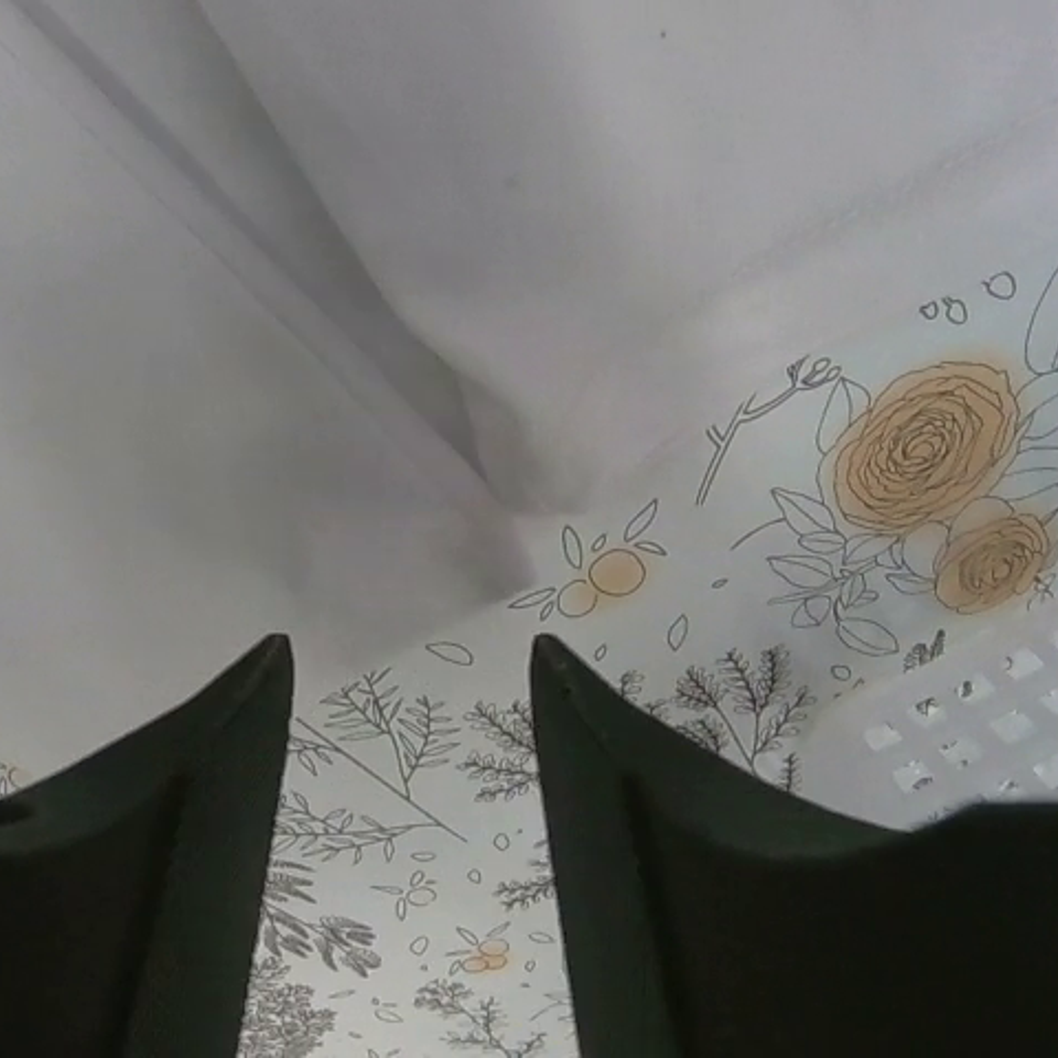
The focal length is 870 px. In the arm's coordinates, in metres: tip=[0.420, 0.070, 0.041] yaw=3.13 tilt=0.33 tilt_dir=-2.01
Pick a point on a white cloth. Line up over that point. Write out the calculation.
White cloth: pixel (624, 208)
Spot straight below the gripper: (391, 562)
Gap right in the picture: about 0.038 m
Gap up in the picture: about 0.066 m
Picture right, in the arm's axes = (cos(yaw), sin(yaw)) = (cos(3.13), sin(3.13)) = (-1.000, 0.012)
Picture up, in the arm's axes = (-sin(yaw), cos(yaw)) = (-0.012, -1.000)
Move = gap right * picture right + gap up * picture up = 0.038 * (-1.000, 0.012) + 0.066 * (-0.012, -1.000) = (-0.039, -0.066) m
Target = tip + move = (0.420, 0.070) + (-0.039, -0.066) = (0.381, 0.004) m
Length of the move = sqrt((-0.039)^2 + (-0.066)^2) = 0.077 m
Lined up before the move (within 0.02 m)? 0.077 >= 0.02, so no
